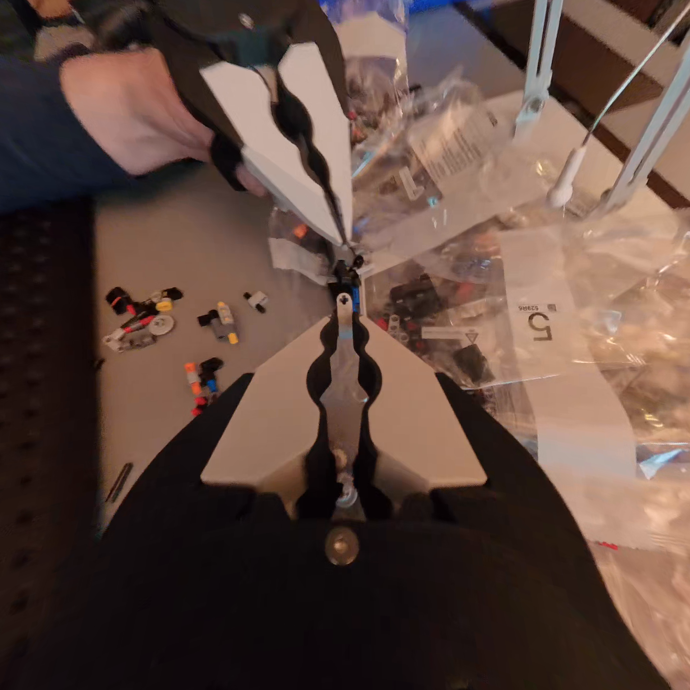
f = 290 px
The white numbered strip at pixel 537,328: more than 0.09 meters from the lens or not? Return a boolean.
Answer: true
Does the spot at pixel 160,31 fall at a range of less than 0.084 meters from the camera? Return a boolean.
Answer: false
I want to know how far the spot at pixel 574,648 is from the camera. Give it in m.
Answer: roughly 0.039 meters
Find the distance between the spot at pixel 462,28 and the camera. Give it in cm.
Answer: roughly 38.3 centimeters
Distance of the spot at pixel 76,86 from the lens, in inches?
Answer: roughly 7.9 inches
